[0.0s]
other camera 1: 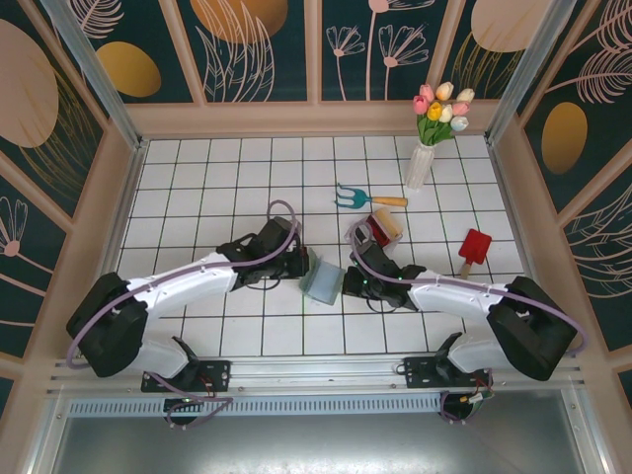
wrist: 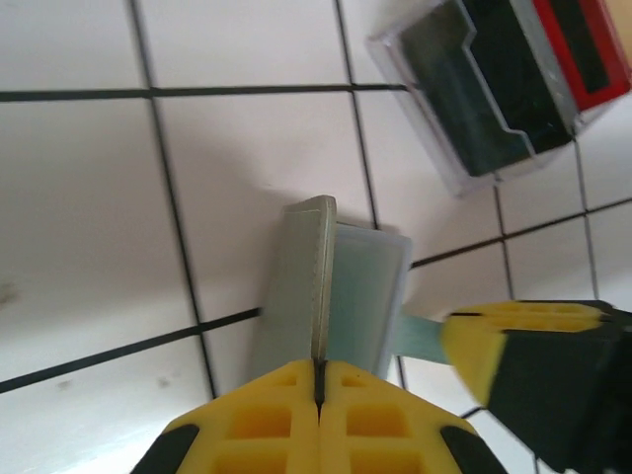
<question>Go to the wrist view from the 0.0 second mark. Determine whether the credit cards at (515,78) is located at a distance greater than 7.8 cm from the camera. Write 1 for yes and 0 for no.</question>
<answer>1</answer>
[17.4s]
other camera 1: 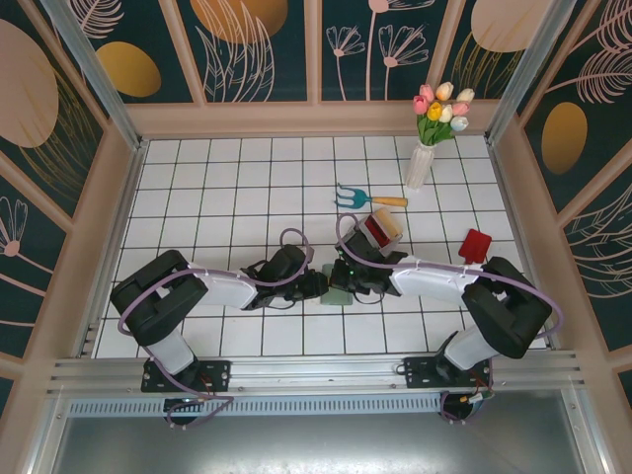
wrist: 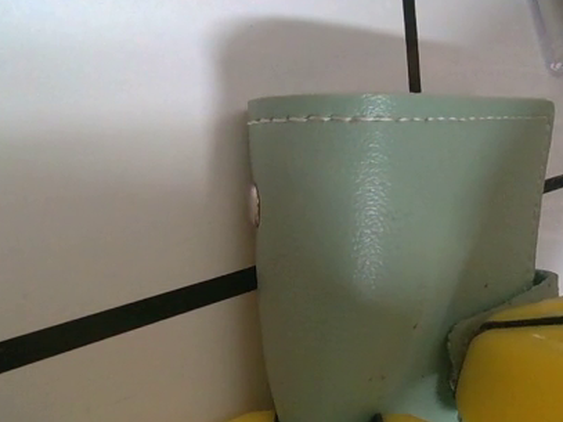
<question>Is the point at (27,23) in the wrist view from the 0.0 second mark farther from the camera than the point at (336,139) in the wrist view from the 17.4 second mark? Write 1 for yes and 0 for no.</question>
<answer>1</answer>
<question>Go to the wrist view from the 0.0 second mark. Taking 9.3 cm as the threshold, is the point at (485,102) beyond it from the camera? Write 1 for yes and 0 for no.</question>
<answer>1</answer>
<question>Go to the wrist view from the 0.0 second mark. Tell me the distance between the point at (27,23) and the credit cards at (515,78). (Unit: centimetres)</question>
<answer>20.6 cm</answer>
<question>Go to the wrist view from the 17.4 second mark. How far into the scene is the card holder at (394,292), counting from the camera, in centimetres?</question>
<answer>8.0 cm</answer>
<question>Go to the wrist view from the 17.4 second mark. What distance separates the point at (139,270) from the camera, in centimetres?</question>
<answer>8.0 cm</answer>
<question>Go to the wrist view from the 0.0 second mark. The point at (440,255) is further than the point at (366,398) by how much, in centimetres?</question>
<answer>15.9 cm</answer>
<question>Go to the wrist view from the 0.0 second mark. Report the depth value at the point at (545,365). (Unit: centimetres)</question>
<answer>14.6 cm</answer>
